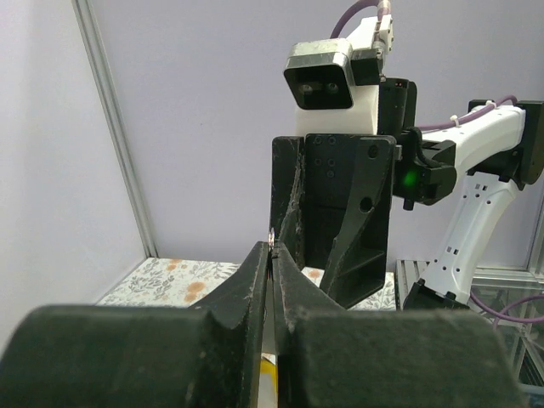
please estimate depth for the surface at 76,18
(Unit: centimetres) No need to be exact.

78 cm

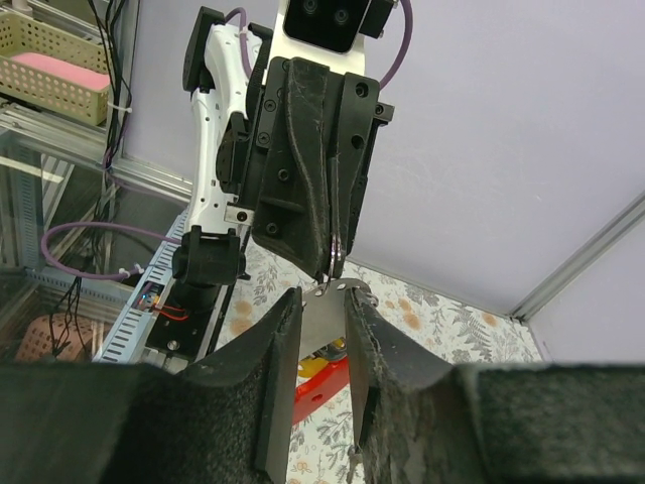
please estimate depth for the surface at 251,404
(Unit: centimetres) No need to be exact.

5 cm

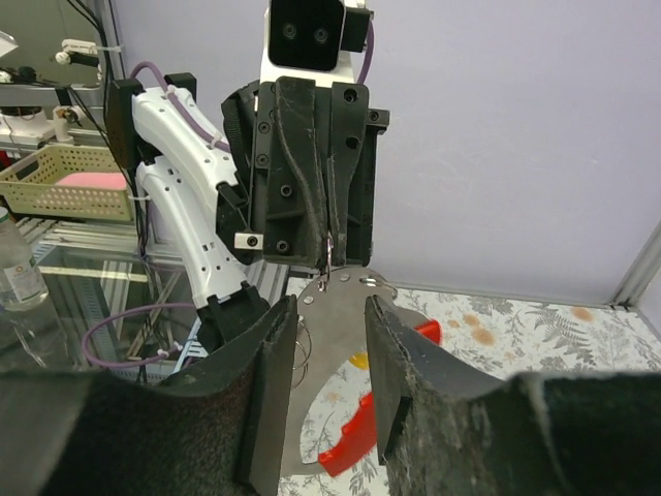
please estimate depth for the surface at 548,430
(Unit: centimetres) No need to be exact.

3 cm

